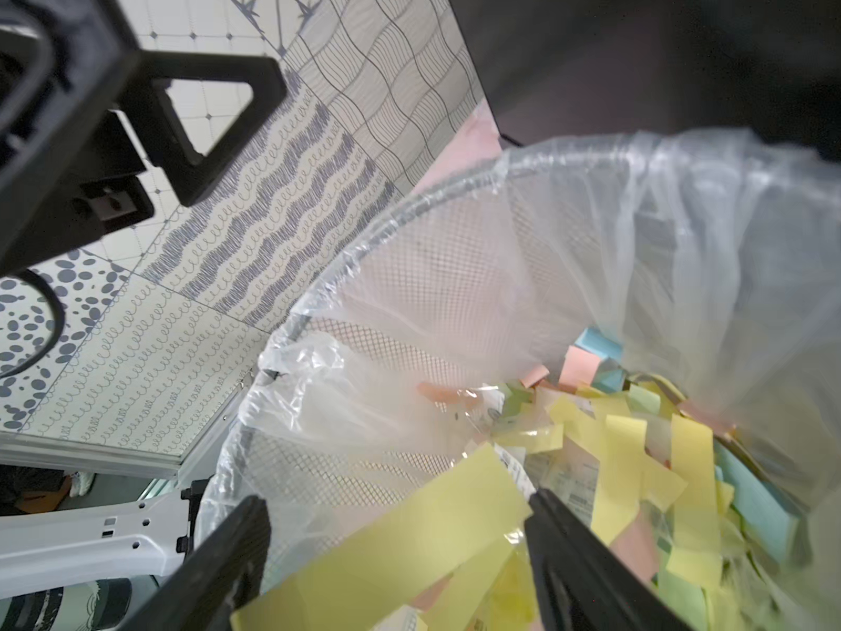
> How should I move — left/right, up/down — so the gripper aims at the sticky note at pixel (694, 561) (millimeters)?
Right: 137 millimetres; down: 81 millimetres
> Euclidean distance, fingertips → the yellow strip at pixel (621, 471) (millimeters)?
157 millimetres
> How far ahead of your fingertips is the sticky note at pixel (694, 561), counting only the way the gripper faces (millimeters)?
34 millimetres
